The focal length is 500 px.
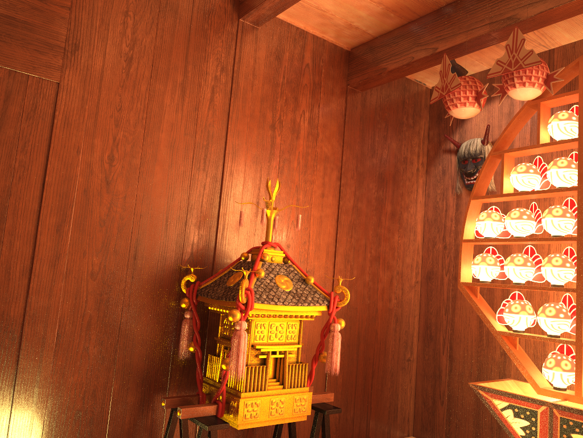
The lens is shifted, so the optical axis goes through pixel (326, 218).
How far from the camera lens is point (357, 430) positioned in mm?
3142

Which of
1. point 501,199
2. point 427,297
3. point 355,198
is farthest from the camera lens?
point 427,297

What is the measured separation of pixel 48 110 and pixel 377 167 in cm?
196

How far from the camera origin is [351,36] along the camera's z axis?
3.09 metres

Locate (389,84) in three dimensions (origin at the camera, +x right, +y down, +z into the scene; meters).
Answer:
(0.43, -0.93, 3.48)

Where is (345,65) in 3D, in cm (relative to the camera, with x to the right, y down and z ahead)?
(12, -98, 323)

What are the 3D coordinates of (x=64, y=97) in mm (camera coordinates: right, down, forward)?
(-1129, -520, 2162)

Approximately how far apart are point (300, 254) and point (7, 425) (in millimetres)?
1575

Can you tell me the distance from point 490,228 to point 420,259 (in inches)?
44.5

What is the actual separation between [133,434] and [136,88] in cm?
160

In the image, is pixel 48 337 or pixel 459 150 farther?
pixel 459 150

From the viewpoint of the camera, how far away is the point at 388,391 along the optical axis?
131 inches

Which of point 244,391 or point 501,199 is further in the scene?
point 501,199

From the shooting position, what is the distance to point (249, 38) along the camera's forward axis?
2768 millimetres

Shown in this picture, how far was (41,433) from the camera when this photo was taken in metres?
2.05

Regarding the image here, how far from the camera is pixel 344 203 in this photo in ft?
10.3

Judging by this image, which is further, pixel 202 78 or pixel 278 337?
pixel 202 78

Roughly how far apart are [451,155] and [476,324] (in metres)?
1.16

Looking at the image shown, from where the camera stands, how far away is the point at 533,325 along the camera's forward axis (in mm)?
2428

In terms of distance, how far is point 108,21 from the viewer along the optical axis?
90.7 inches

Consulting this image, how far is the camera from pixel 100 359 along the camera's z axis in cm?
221

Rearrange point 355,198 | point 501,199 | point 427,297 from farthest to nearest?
point 427,297 → point 355,198 → point 501,199

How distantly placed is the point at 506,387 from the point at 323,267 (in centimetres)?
120
